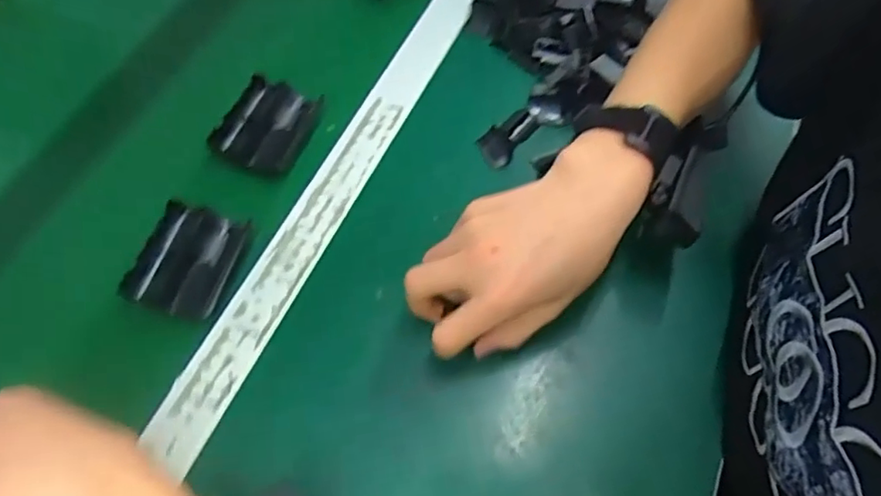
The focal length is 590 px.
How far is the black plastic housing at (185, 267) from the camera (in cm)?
43.1
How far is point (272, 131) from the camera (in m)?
0.473
